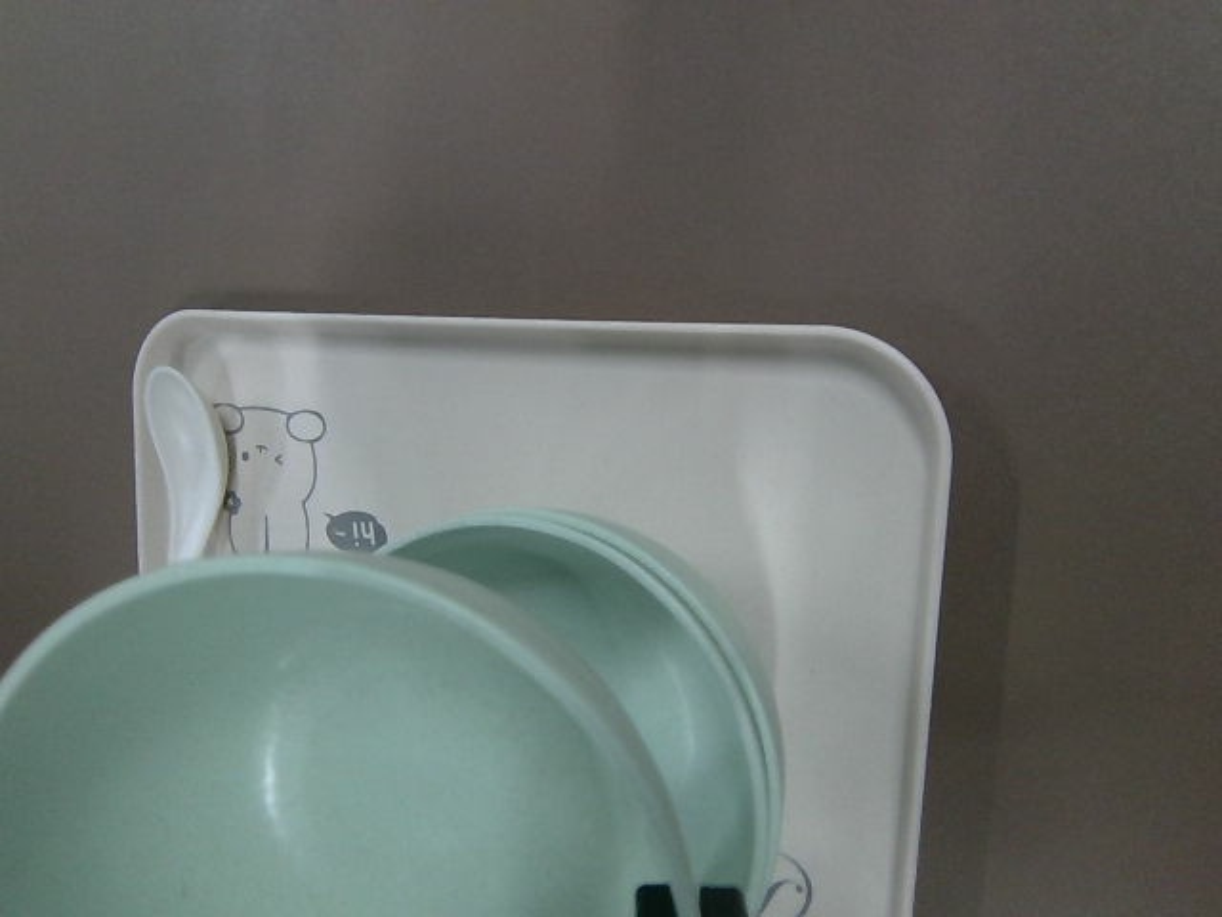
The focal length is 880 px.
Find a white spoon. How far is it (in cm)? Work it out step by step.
Location: (184, 425)
Edges: (176, 371), (204, 544)
Size in the image = √((204 − 176)² + (544 − 371)²) = 175 px
Real size ≈ 6.7 cm
Depth = focal length × real size ÷ size in the image = 880 × 6.7 ÷ 175 = 33.7 cm
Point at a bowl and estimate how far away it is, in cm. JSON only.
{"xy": [319, 734], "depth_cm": 20.5}
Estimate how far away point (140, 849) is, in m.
0.19
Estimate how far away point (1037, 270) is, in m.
0.22
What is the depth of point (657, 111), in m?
0.26
